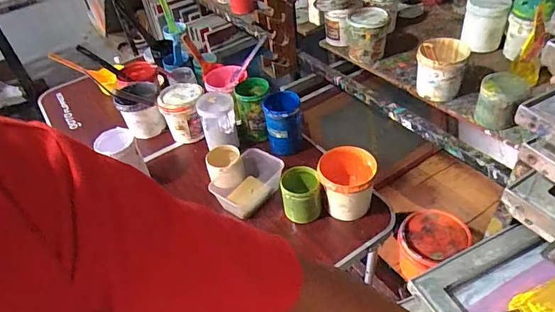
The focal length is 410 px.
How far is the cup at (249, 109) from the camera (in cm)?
115.7
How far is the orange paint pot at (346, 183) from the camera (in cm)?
92.9
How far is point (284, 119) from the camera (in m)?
1.04
